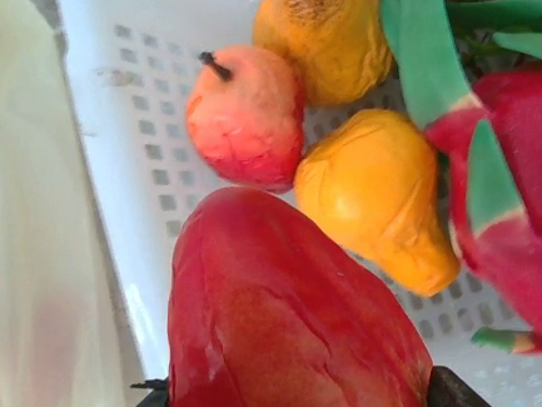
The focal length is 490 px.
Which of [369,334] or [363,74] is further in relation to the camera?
[363,74]

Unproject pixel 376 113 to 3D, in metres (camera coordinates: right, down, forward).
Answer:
(0.042, -0.036, 0.195)

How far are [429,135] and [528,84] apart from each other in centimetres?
3.9

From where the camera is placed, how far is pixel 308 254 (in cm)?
8.3

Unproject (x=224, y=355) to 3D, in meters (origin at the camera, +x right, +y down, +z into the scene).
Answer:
(-0.007, 0.022, 0.071)

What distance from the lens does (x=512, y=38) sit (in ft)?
0.548

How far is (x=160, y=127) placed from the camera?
192mm

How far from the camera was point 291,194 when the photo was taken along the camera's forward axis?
218mm

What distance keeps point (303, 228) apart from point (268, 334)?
0.072ft

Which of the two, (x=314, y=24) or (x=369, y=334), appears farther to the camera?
(x=314, y=24)

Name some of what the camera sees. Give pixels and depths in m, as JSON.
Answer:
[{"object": "white basket", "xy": [123, 77], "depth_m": 0.187}, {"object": "red fruit", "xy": [286, 289], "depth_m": 0.076}]

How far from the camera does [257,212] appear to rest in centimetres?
8.3

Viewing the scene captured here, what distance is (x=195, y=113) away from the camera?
190 millimetres

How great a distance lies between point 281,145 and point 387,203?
0.153 ft

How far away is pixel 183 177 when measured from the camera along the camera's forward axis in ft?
0.634

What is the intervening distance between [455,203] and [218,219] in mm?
121

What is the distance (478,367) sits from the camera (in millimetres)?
209

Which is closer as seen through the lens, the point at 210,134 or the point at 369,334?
the point at 369,334
